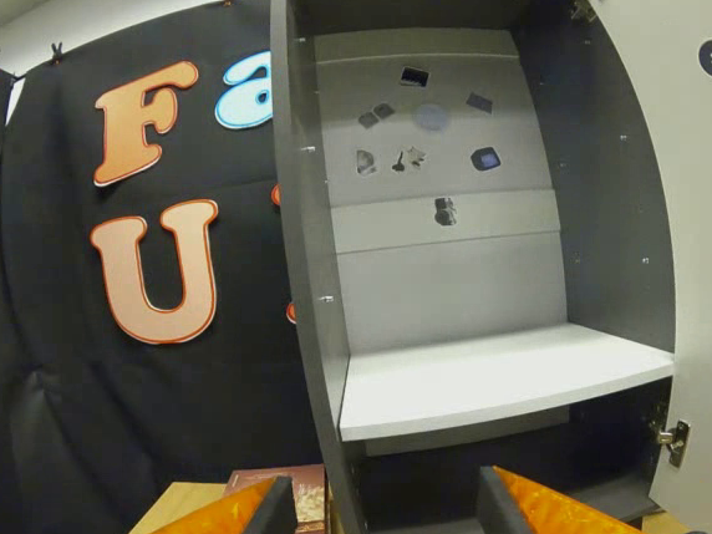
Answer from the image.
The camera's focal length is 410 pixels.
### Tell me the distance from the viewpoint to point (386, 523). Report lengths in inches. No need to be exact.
Point (386, 523) sits about 15 inches away.

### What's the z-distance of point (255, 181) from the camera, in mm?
Roughly 719 millimetres.

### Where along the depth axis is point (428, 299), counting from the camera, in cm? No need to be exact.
The camera is 59 centimetres from point (428, 299).

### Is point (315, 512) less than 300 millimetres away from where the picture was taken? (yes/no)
No

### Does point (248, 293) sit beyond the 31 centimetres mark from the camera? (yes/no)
Yes

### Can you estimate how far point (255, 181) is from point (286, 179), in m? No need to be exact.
Roughly 0.46 metres.

